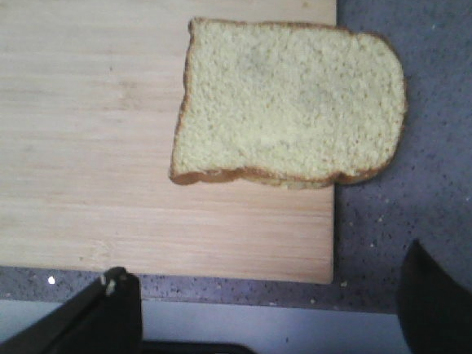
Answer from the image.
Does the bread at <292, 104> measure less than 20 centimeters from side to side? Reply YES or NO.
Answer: YES
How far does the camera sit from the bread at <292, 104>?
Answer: Depth: 9.9 inches.
